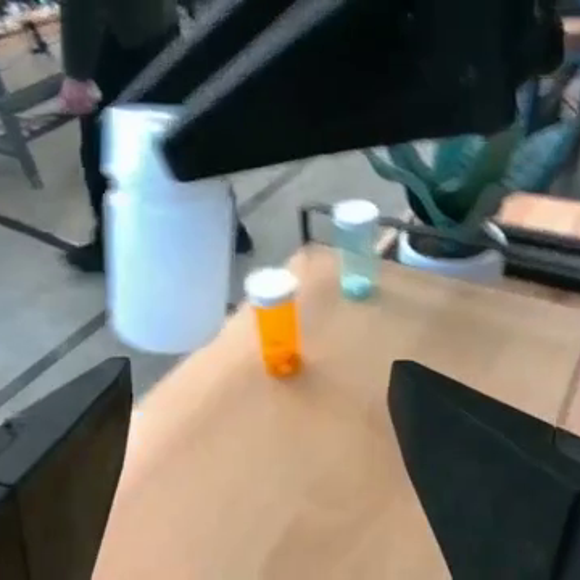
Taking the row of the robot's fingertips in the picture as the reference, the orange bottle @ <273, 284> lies above it.
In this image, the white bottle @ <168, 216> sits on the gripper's left.
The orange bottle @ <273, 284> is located 17.7 cm from the end effector's fingertips.
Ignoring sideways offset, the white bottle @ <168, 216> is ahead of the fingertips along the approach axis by 2.0 cm.
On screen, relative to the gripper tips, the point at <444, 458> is lower.
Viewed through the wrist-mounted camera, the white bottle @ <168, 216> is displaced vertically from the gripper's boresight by 3.2 cm up.
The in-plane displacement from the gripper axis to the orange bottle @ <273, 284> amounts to 1.6 cm right and 3.6 cm down.
